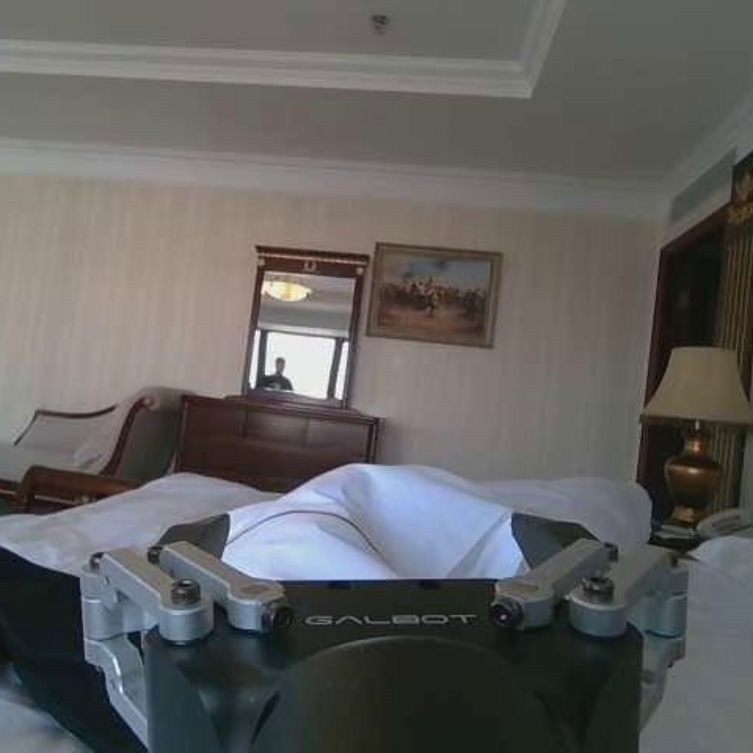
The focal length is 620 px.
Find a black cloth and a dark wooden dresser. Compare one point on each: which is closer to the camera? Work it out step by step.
Black cloth: at (2, 607), depth ~ 58.5 cm
Dark wooden dresser: at (264, 446), depth ~ 341.1 cm
Comparison: 58.5 < 341.1
Answer: black cloth
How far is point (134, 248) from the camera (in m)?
4.04
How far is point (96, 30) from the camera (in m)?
2.92
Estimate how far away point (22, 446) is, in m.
3.91
